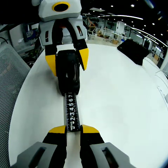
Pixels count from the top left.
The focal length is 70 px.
which farther the blade near (70, 112) or the spot at pixel (41, 72)	the spot at pixel (41, 72)
real distance the blade near (70, 112) to the spot at pixel (32, 77)	18.6 cm
3D dist the spot at pixel (39, 129) to the spot at pixel (24, 62)	27.7 cm
camera depth of the spot at pixel (32, 77)	20.5 cm
Distance (the spot at pixel (84, 74), the spot at pixel (41, 72))	15.1 cm
the spot at pixel (84, 74) depth	22.8 cm
the spot at pixel (113, 39) z distance from camera	351.8 cm
